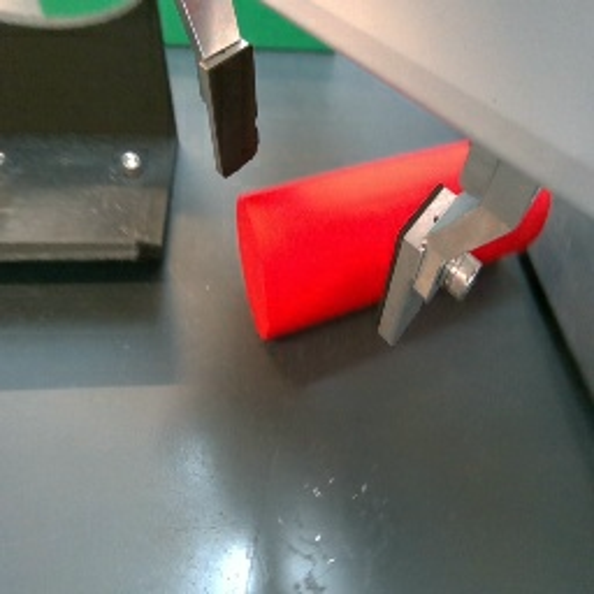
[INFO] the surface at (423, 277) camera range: 4.6in
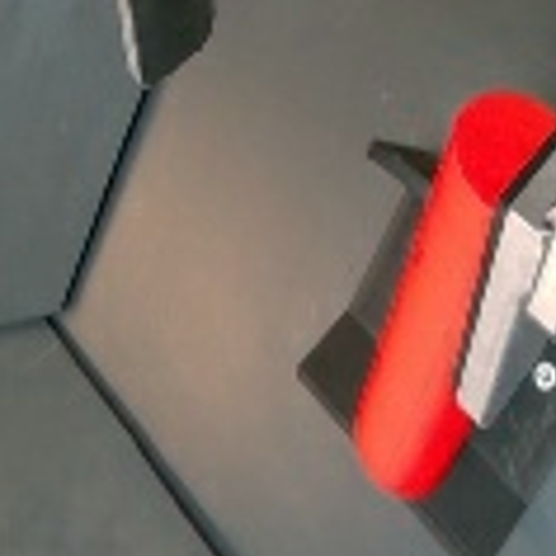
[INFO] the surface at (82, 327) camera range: 20.1in
